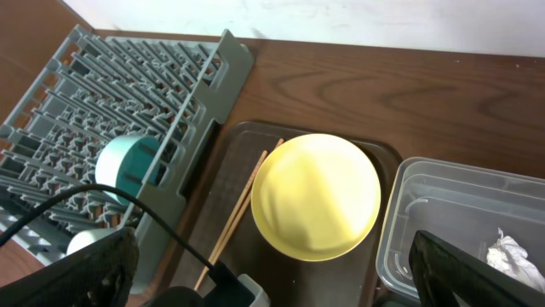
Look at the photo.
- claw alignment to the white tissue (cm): right by 25.3, down by 15.4
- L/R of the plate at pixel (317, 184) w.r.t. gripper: right
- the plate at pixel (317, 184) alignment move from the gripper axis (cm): right by 6.9, down by 14.5
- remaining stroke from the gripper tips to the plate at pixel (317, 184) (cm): 28.7
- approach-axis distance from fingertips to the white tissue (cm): 15.1
